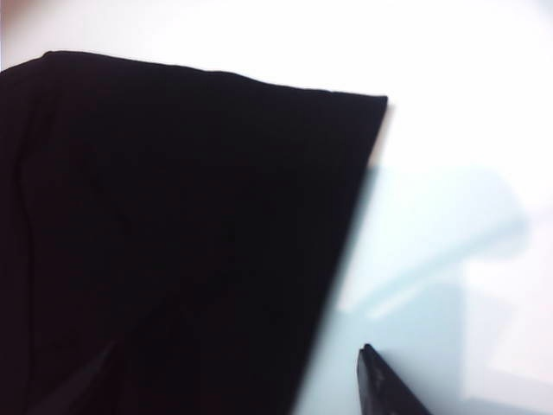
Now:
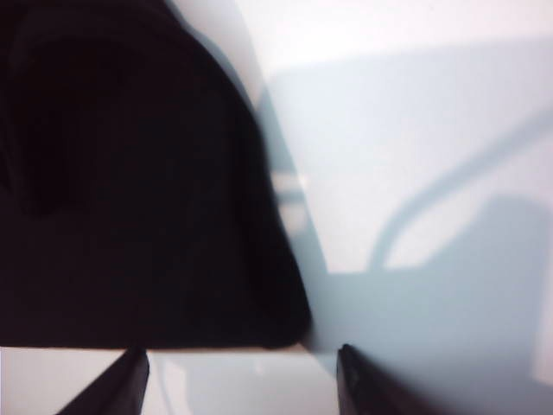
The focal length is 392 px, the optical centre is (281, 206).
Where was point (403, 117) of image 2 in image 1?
out of view
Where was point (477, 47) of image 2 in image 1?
out of view
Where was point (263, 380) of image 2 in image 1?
out of view
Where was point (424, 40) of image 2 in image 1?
out of view
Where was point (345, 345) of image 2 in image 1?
on the gripper
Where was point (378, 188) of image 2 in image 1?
out of view
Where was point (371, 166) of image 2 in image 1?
out of view
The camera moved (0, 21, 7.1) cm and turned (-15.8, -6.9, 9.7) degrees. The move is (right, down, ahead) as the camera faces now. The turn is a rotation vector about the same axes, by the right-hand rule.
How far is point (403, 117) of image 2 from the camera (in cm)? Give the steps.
In image 1: out of view, so can't triangulate
Depth by eye ~ 8.8 cm
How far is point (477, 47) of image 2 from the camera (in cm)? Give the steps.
In image 1: out of view, so can't triangulate
Depth by eye ~ 7.7 cm
